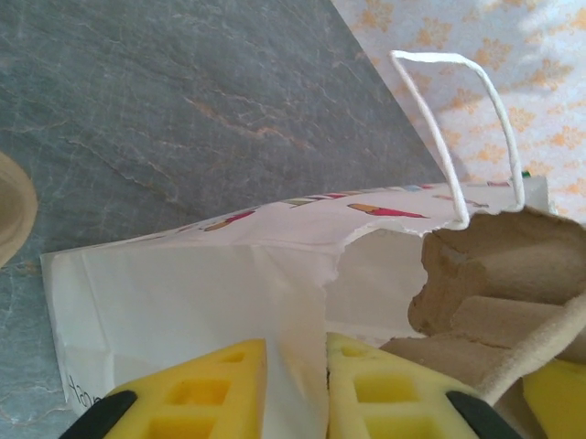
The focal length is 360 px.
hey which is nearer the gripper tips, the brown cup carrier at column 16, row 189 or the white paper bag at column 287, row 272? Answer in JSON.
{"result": "white paper bag"}
